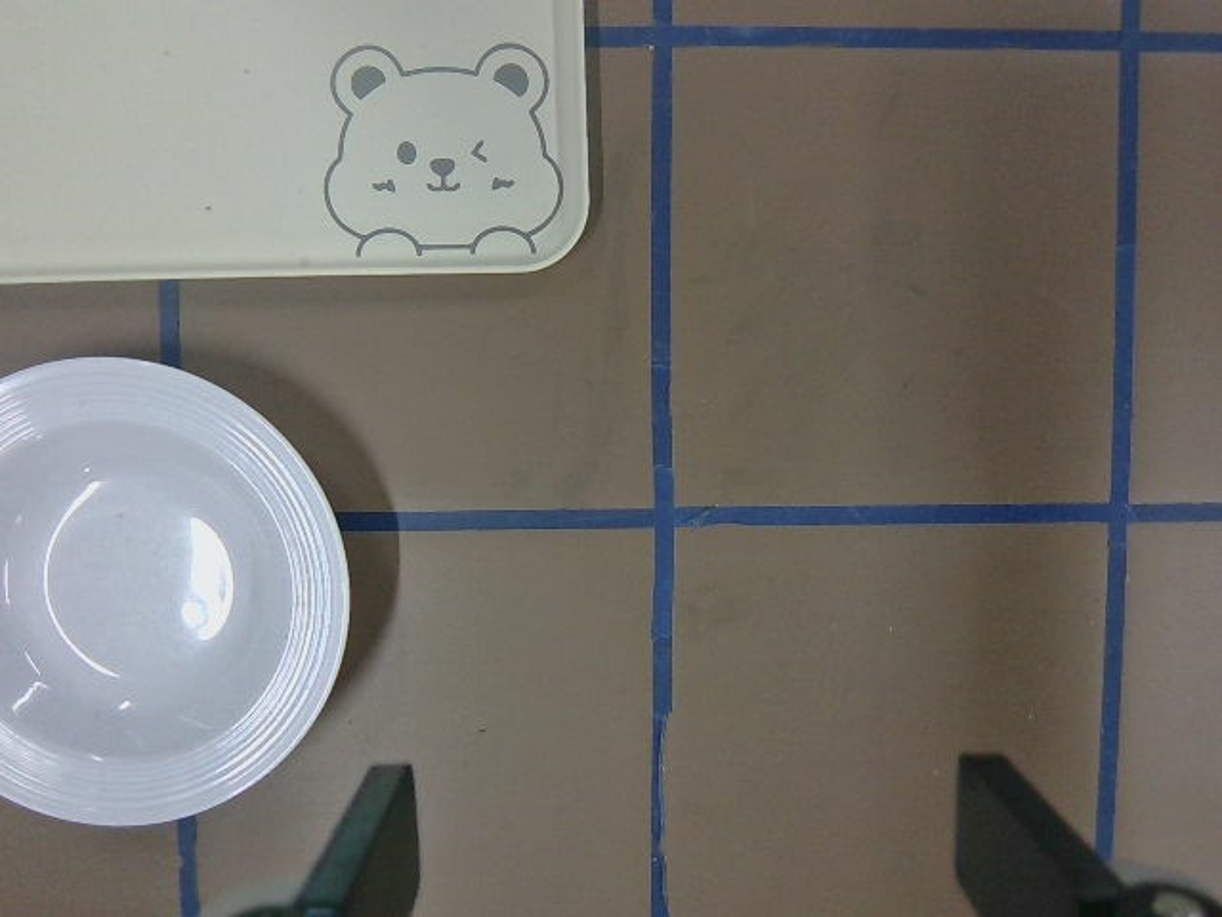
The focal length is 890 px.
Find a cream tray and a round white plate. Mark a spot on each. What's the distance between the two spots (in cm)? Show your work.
Cream tray: pixel (191, 136), depth ≈ 43.3 cm
Round white plate: pixel (153, 591), depth ≈ 44.9 cm
Difference in the image plane ≈ 22.6 cm
Depth difference = 44.9 - 43.3 = 1.6 cm
Total distance = √(difference in the image plane² + depth difference²) = √(22.6² + 1.6²) = 22.7 cm
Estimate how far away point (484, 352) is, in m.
0.450
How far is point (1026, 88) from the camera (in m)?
0.447
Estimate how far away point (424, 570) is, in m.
0.460
